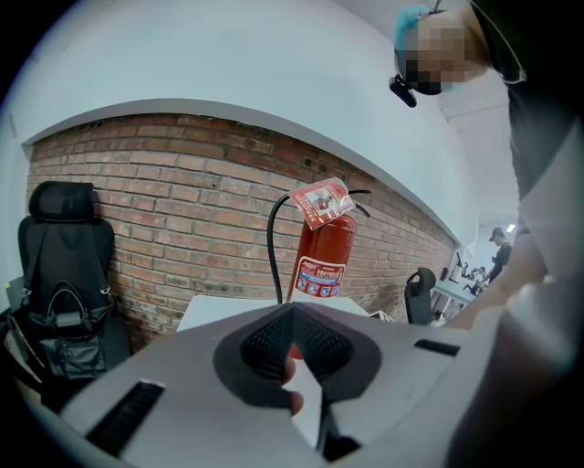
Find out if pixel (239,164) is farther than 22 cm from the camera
Yes.

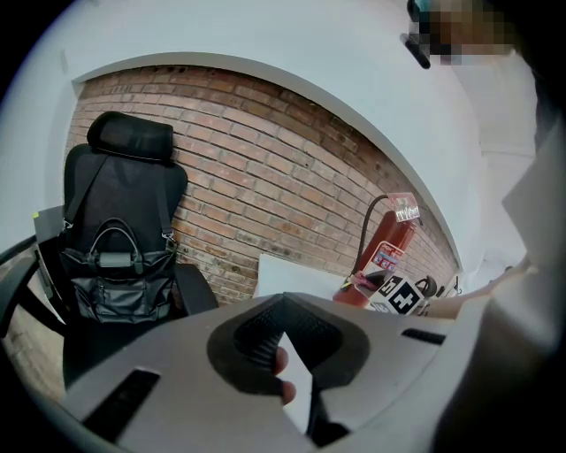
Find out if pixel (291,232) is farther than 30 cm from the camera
Yes.

